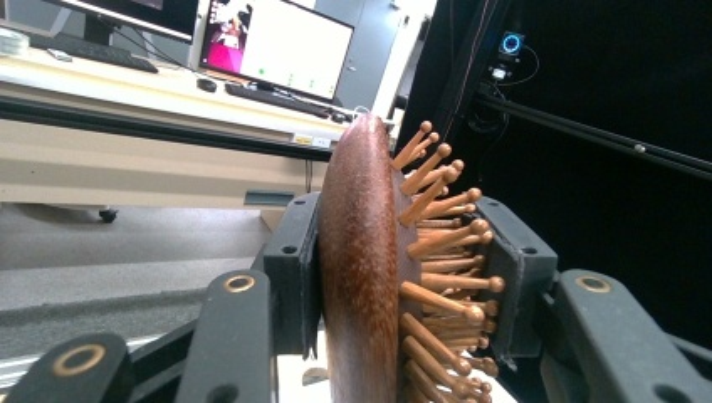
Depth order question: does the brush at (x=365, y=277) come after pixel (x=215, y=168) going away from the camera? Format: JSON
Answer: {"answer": false}
